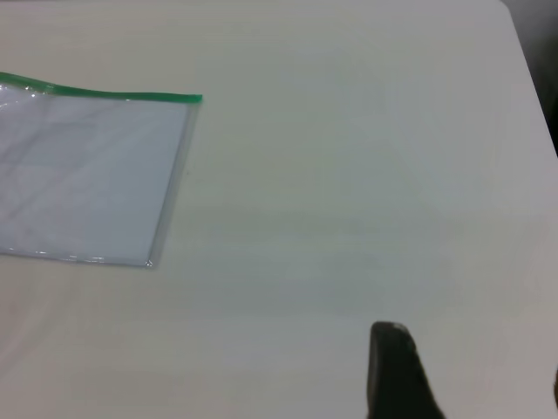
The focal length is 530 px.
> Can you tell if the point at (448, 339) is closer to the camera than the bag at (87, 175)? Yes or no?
yes
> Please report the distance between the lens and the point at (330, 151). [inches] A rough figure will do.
~22 inches
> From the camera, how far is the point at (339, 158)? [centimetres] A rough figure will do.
~54 centimetres
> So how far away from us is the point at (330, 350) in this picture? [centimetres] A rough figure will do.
~44 centimetres
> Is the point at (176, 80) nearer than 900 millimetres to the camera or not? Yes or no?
yes
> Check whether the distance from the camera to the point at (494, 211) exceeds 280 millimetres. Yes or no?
yes
